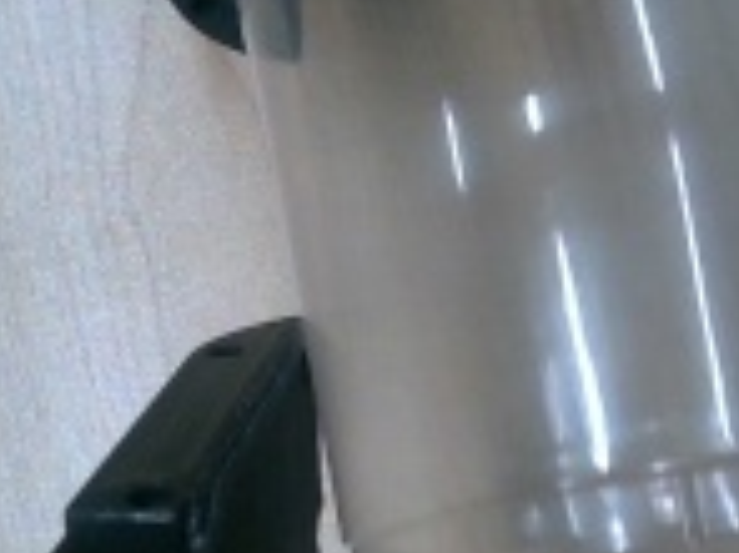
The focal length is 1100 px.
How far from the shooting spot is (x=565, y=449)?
0.078 meters

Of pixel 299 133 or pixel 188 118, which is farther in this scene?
pixel 188 118

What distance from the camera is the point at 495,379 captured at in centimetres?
8.0

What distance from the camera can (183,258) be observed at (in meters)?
0.169

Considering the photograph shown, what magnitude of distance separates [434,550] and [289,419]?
0.058ft

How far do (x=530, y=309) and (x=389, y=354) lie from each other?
1.2 centimetres

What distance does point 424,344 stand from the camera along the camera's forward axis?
0.272 ft

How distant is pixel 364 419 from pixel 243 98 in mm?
93

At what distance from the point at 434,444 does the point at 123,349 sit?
0.097 metres

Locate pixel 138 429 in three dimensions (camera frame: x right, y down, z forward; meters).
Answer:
(-0.017, 0.012, 0.084)

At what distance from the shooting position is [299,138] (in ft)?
0.302

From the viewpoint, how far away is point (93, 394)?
0.170 m

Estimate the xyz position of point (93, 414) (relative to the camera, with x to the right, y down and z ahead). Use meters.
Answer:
(-0.041, 0.021, 0.169)

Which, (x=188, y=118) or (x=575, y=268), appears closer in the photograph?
(x=575, y=268)

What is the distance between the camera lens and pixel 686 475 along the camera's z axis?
0.250 ft

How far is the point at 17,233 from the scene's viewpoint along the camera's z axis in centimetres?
17.1

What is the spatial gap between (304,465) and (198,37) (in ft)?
0.306

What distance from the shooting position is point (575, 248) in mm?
79

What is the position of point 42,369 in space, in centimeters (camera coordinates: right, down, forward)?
(-4.8, 1.4, 17.0)

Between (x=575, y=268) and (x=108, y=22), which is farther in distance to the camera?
(x=108, y=22)
